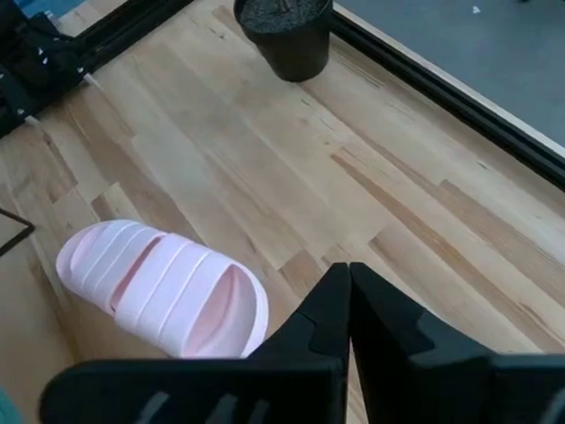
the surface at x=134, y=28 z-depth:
66.5 cm
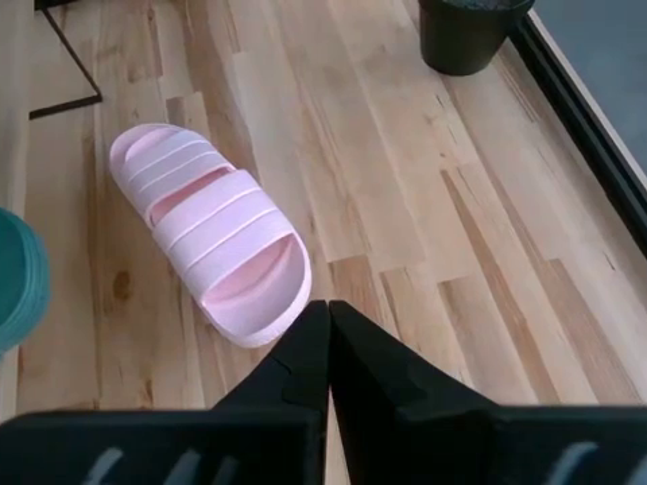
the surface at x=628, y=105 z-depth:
164.1 cm
